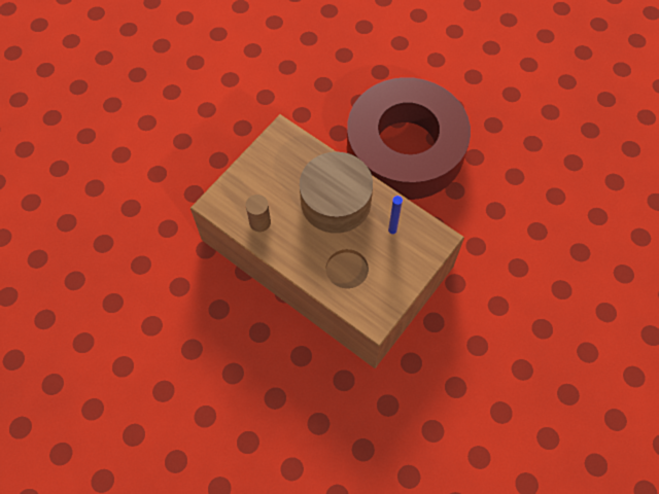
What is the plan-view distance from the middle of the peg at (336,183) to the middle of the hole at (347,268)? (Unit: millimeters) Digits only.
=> 35
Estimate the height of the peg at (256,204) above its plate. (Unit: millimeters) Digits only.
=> 18
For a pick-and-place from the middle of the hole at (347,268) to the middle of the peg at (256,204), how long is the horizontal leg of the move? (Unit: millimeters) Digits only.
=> 46
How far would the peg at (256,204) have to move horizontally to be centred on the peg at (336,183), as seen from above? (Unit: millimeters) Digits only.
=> 37
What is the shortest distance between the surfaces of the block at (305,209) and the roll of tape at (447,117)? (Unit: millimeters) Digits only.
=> 10
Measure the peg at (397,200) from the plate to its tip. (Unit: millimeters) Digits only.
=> 30
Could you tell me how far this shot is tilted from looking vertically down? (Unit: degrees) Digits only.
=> 24
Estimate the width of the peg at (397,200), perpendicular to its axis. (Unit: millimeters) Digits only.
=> 4
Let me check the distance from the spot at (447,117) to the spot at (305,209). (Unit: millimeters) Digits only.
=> 102
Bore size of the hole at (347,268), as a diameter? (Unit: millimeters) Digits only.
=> 19
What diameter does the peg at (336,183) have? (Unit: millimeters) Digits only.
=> 33
